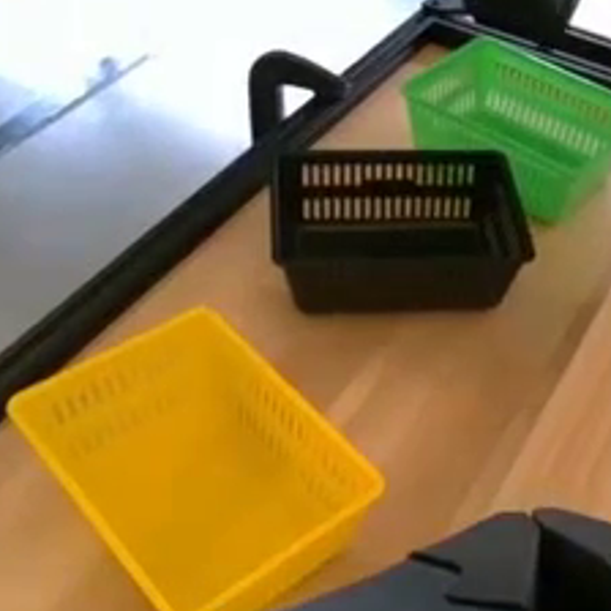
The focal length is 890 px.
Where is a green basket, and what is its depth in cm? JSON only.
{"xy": [503, 102], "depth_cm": 71.1}
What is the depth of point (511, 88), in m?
0.704
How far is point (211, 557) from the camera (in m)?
0.433
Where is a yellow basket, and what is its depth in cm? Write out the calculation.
Pixel: (225, 492)
Edges: (101, 532), (290, 388)
Size in pixels = √((290 − 101)² + (532 − 388)²) = 238 px
Real size ≈ 11.8 cm
Distance from the camera = focal length × real size / size in pixels = 890 × 11.8 / 238 = 44.1 cm
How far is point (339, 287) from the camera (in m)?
0.528
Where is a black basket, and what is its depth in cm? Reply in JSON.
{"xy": [399, 233], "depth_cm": 60.3}
